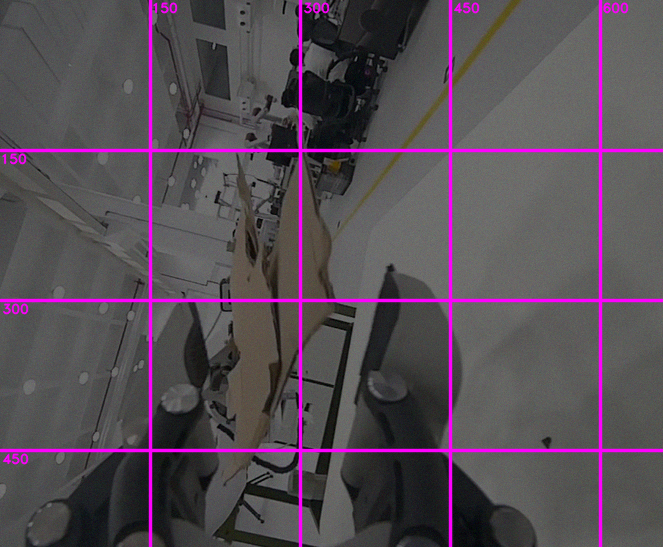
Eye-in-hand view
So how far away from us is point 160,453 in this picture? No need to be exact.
That's 3in.
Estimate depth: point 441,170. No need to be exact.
Close to 21in.
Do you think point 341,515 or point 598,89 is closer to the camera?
It looks like point 598,89 is nearer.
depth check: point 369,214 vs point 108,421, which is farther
Farther: point 108,421
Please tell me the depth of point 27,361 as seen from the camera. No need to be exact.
About 178in.
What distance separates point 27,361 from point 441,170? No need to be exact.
About 236in apart.
